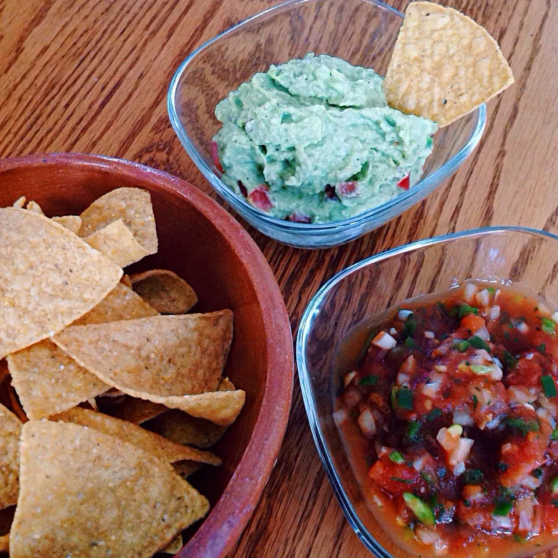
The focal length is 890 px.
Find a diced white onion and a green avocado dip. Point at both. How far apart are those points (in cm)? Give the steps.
Diced white onion: at (525, 514), depth ≈ 30.7 cm
Green avocado dip: at (318, 140), depth ≈ 33.7 cm
Offset in the image plane ≈ 15.1 cm
Depth offset = 33.7 - 30.7 = 3.0 cm
Distance = √(offset in the image plane² + depth offset²) = √(15.1² + 3.0²) = 15.4 cm
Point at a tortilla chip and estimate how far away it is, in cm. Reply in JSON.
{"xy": [153, 351], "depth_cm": 31.4}
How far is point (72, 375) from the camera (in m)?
0.30
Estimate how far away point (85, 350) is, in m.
0.30
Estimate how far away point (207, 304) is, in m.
0.35
